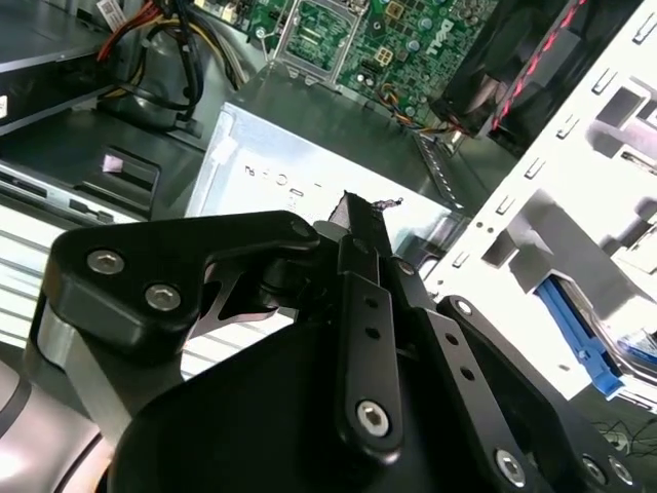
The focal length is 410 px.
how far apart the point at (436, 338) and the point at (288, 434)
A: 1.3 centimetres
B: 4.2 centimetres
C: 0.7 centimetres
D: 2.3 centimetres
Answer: B
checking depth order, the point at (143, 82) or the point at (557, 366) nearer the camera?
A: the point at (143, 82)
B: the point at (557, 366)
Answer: A
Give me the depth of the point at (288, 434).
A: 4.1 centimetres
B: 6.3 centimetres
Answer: B
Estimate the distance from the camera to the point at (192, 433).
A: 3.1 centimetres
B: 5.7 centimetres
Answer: B
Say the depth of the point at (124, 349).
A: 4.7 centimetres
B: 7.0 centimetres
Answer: B
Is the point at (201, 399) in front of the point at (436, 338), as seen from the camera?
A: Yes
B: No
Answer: A
